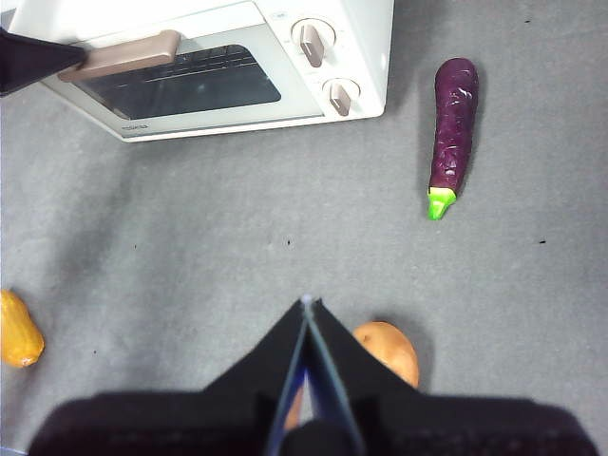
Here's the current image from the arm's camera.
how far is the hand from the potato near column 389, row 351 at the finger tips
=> 241 mm.
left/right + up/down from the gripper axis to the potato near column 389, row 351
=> 65 mm to the right / 151 mm down.
